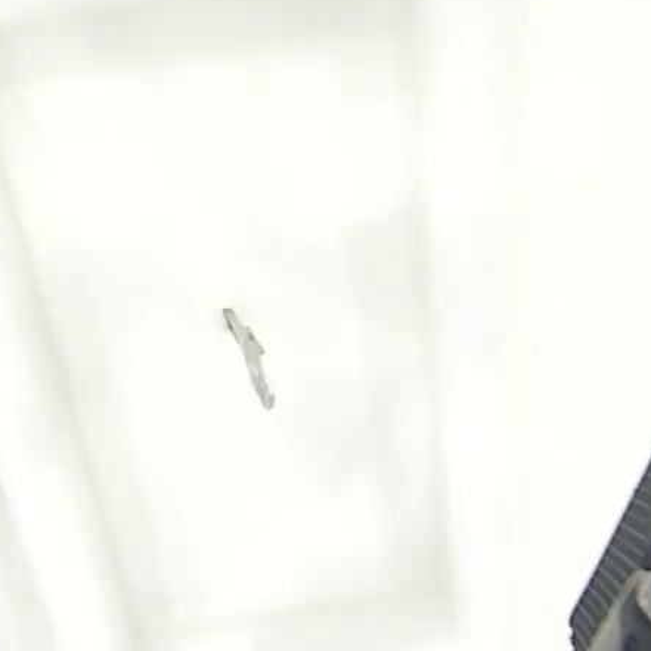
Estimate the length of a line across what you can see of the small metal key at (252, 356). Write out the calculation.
Physical span: about 4.3 cm
Edges: (232, 309), (274, 405)
Span in the image = sqrt((274 - 232)^2 + (405 - 309)^2) = 105 px
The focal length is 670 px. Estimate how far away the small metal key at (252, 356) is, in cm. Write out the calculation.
Depth = focal length * physical span / span in the image = 670 * 4.3 / 105 = 27.4 cm
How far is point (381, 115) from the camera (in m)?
0.234
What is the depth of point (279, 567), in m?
0.312
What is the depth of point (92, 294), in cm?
25.0
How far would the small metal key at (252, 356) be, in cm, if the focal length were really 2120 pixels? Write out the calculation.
Depth = focal length * physical span / span in the image = 2120 * 4.3 / 105 = 86.8 cm
